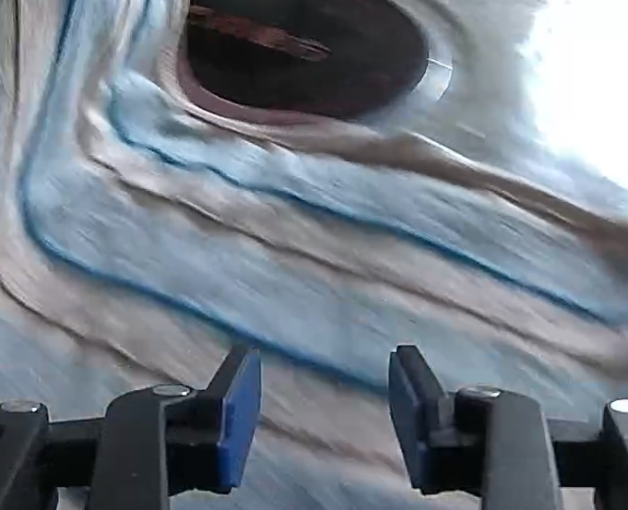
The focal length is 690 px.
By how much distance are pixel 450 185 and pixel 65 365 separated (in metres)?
0.170

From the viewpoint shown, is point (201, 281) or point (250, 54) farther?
point (250, 54)

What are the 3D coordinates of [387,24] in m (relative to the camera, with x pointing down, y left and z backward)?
(-0.144, -0.046, -0.412)

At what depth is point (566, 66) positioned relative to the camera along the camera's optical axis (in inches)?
15.51

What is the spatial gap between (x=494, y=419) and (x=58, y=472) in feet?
0.197

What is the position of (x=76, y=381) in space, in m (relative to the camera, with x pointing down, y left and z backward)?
(0.039, 0.071, -0.194)

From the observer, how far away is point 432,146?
0.952 feet

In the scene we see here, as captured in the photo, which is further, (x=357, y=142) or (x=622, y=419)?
(x=357, y=142)

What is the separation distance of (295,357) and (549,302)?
3.73 inches

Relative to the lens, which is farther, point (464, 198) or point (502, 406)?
point (464, 198)

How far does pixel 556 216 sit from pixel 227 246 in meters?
0.135

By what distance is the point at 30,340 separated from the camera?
0.202m

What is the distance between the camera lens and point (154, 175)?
269 millimetres

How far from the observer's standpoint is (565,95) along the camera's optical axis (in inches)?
14.44

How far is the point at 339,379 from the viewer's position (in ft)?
0.685

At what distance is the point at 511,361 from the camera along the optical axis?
21.7cm

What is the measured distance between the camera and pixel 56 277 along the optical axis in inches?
8.74
